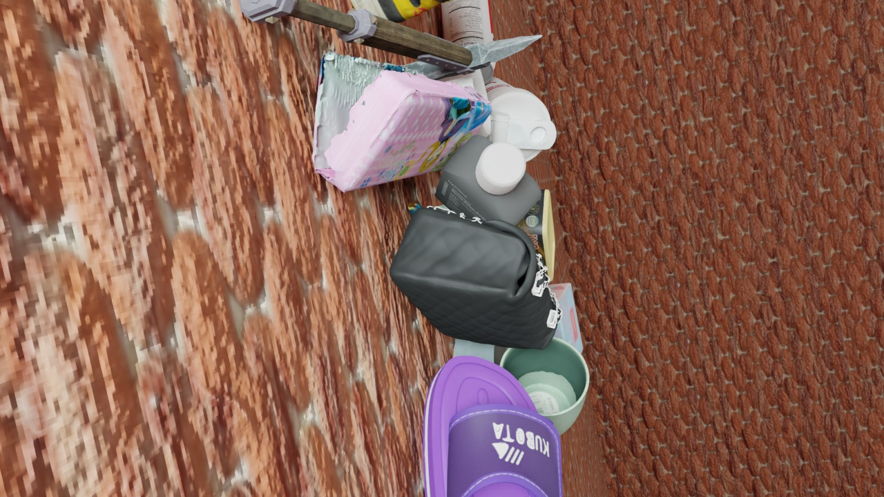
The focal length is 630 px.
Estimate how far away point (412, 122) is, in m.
0.46
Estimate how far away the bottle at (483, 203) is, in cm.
56.8
